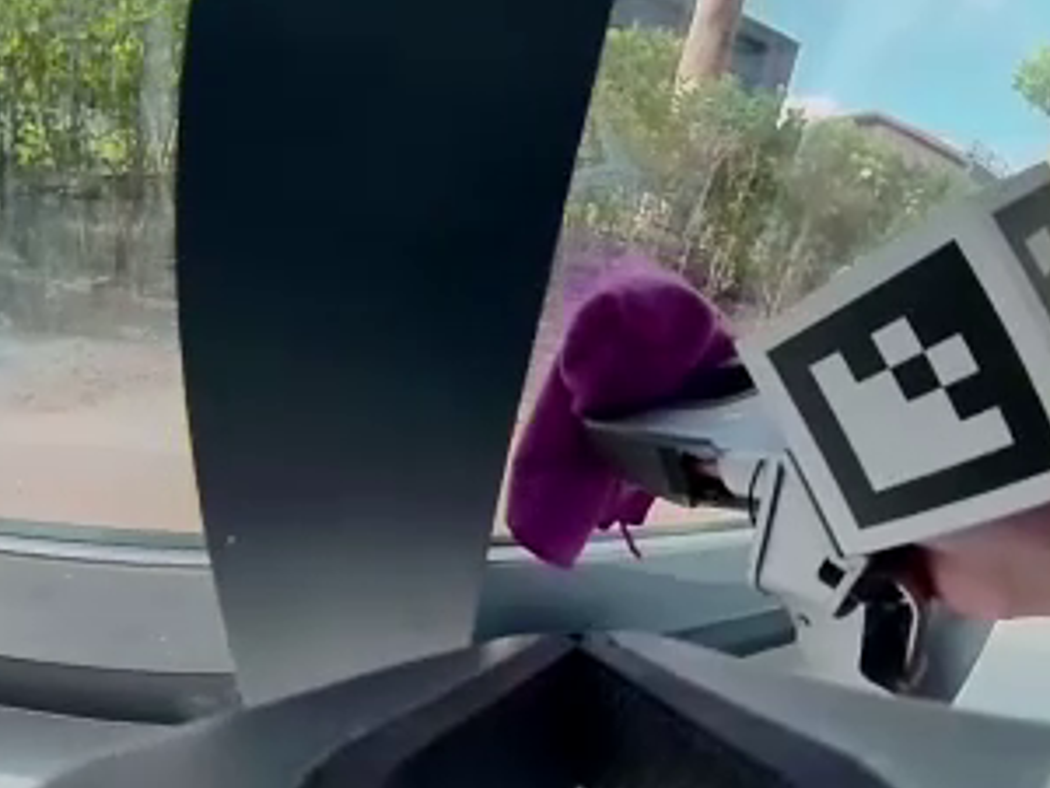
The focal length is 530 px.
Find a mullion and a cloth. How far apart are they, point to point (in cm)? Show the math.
Mullion: at (421, 1), depth ≈ 7.6 cm
Cloth: at (607, 386), depth ≈ 22.4 cm
Offset in the image plane ≈ 8.0 cm
Depth offset = 22.4 - 7.6 = 14.8 cm
Straight-line distance = √(offset in the image plane² + depth offset²) = √(8.0² + 14.8²) = 16.8 cm
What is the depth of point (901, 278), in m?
0.107
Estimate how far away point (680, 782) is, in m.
0.073
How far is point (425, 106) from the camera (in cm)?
8.5
